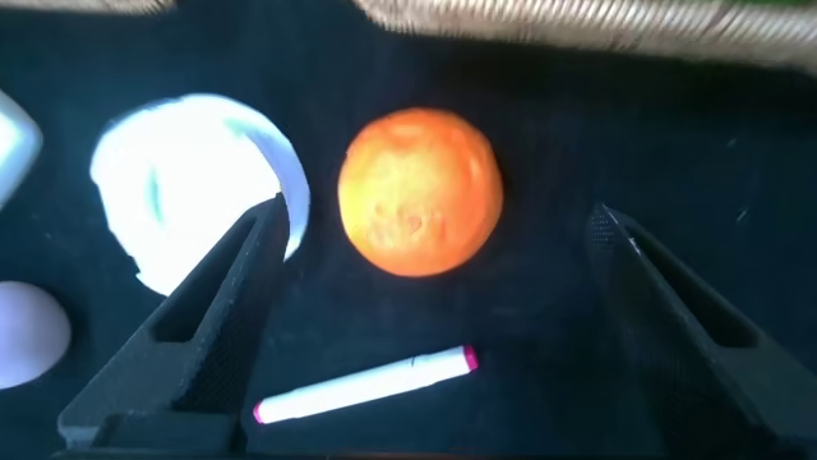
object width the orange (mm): 66
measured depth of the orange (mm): 152
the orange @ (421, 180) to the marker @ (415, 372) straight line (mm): 141
